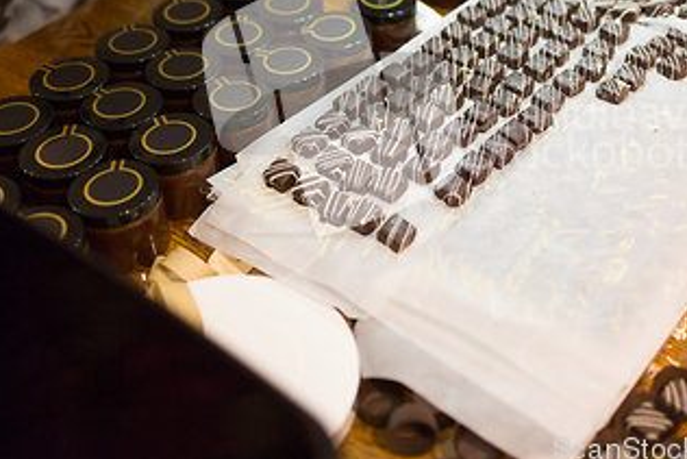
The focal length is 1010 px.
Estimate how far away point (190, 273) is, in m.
0.752
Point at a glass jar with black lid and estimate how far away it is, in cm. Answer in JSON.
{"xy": [122, 214], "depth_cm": 73.3}
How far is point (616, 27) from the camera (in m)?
0.954
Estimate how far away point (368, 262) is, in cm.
74.1
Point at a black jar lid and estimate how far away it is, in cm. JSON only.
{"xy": [116, 194], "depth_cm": 74.9}
